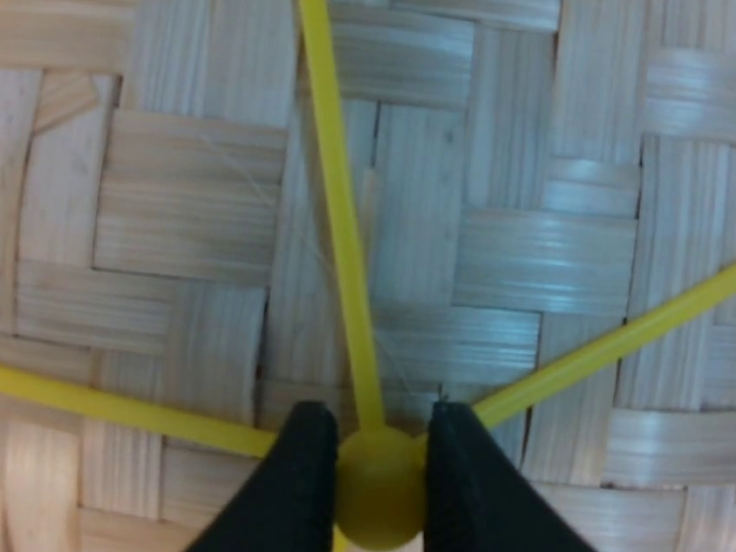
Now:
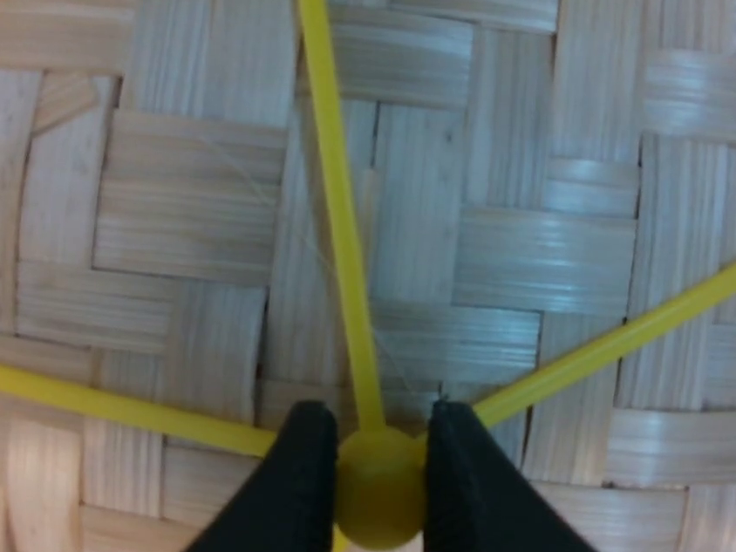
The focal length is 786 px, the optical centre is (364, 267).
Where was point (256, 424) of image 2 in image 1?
moved
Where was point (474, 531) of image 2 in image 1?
on the gripper
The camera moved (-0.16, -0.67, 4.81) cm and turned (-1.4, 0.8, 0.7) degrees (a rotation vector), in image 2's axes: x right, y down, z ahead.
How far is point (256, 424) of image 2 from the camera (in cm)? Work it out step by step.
In image 1: it moved, so can't triangulate
Depth by eye ≈ 12.3 cm
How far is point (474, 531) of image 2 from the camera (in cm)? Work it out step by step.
In image 1: it moves with the camera, so can't triangulate
Depth by eye ≈ 8.2 cm
